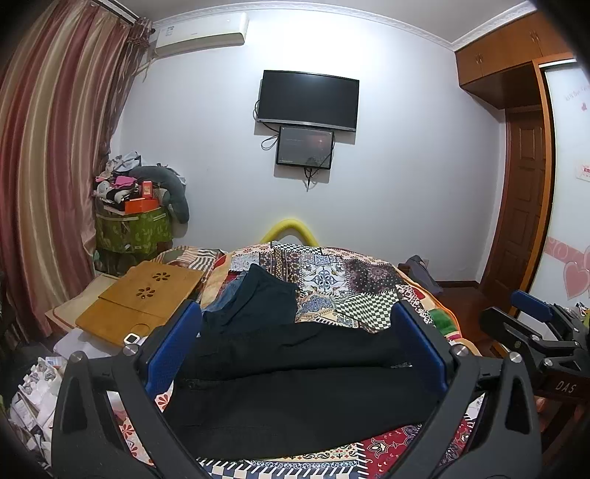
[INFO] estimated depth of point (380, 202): 1736 mm.
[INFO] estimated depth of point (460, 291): 1904 mm.
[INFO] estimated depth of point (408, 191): 1706 mm.
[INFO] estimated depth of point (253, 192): 1705 mm.
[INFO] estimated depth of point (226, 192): 1700 mm.
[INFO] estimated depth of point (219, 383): 345 mm.
